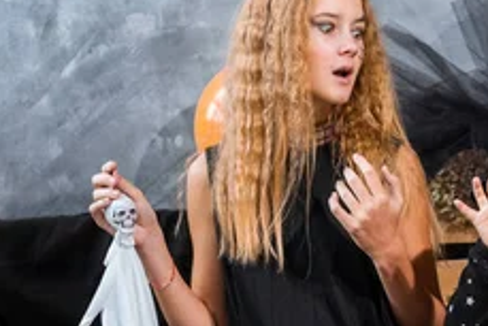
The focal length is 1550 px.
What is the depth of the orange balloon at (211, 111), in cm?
354.7
